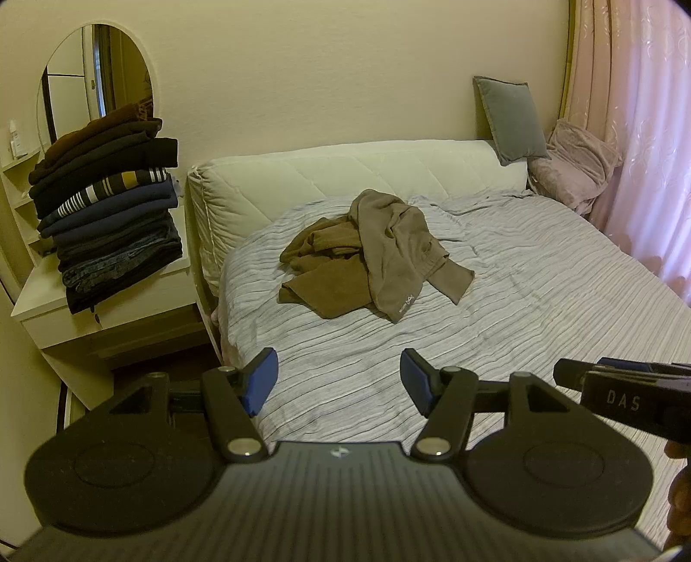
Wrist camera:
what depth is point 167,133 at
That's 31.9 inches.

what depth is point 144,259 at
That's 26.1 inches.

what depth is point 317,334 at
That's 24.8 inches.

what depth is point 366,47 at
That's 36.1 inches.

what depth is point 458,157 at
That's 45.6 inches.

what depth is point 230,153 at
That's 37.0 inches.

